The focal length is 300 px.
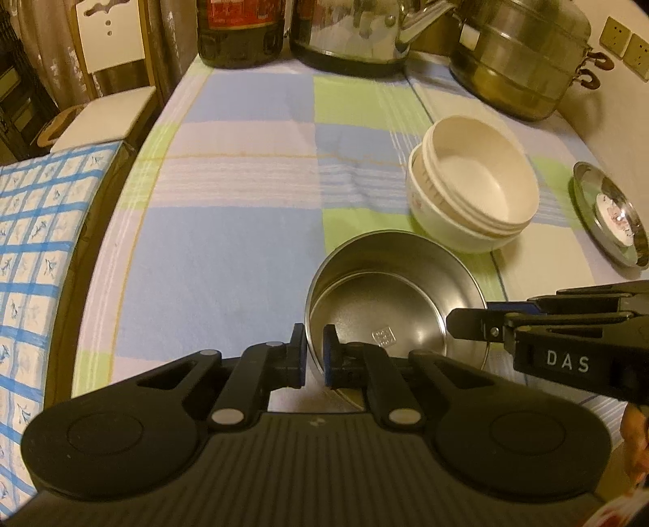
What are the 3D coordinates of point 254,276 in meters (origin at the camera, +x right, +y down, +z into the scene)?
(-0.050, 0.016, 0.241)

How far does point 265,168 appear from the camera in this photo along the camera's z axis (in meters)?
0.31

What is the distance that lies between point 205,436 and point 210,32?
0.53 metres

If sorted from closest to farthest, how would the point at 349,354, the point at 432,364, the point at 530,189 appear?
1. the point at 432,364
2. the point at 349,354
3. the point at 530,189

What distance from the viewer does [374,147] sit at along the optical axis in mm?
343

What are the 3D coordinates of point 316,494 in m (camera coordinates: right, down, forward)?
(0.000, 0.040, 0.039)

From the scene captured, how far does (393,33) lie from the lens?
380 millimetres

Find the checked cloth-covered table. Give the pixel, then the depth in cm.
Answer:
[226,251], 25.0 cm

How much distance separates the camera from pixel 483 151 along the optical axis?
0.26 m

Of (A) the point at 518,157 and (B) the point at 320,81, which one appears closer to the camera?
(A) the point at 518,157

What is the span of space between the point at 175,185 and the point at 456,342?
293mm

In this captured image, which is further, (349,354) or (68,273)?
(68,273)

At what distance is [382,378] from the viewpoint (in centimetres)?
8.0

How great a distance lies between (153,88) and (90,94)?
1.337 feet

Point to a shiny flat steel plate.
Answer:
(609,220)

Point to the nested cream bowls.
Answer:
(472, 198)

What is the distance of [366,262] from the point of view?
0.20 metres

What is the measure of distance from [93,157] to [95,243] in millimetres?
283

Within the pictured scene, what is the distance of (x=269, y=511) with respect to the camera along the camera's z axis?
3.5 centimetres

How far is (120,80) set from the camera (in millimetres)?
1173
